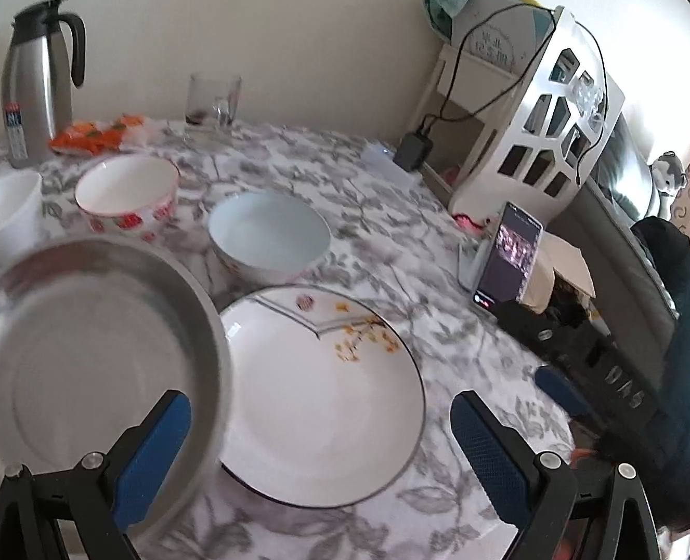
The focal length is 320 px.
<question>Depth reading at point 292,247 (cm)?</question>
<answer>Roughly 31.5 centimetres from the viewpoint.</answer>
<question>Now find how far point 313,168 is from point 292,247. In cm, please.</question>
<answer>My estimate is 22.5 centimetres.</answer>
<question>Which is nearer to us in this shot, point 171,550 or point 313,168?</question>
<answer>Point 171,550 is the nearer one.</answer>
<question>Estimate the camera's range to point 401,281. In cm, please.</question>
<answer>That's 37.1 centimetres.</answer>
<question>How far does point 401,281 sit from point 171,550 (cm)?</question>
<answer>It's about 34.7 centimetres.</answer>
